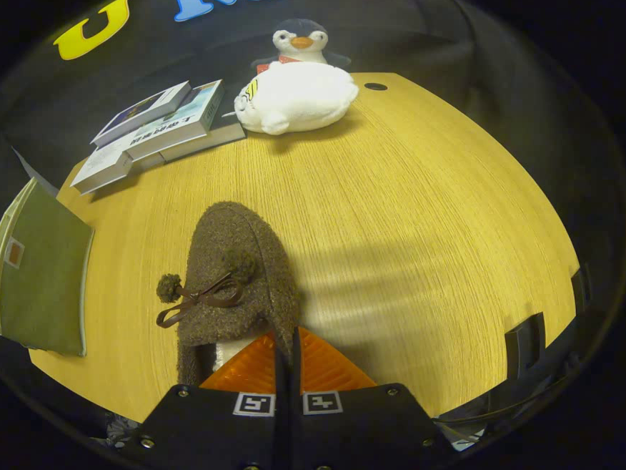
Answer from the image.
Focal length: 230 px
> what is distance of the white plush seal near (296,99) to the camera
It's about 27.5 cm away.
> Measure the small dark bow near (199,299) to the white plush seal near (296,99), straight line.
roughly 30.5 cm
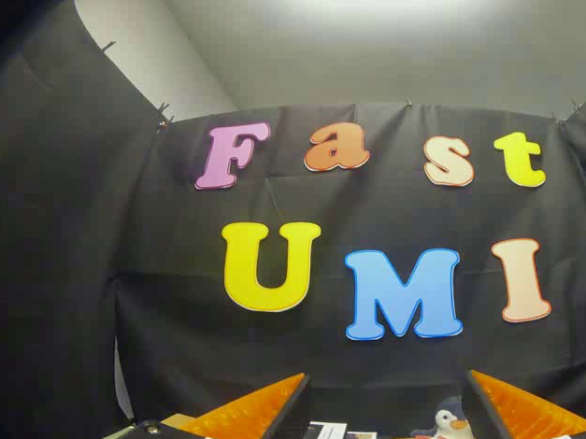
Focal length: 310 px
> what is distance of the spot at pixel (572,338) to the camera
It's about 58.4 cm away.
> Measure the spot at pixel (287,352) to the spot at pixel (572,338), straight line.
roughly 92.6 cm
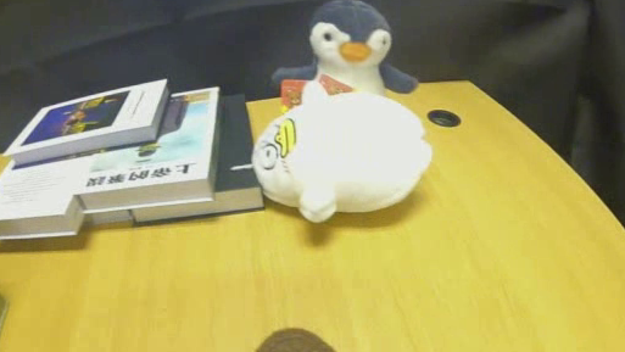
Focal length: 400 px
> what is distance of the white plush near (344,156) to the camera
It's about 40.7 cm away.
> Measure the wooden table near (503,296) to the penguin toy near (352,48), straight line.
roughly 35.6 cm
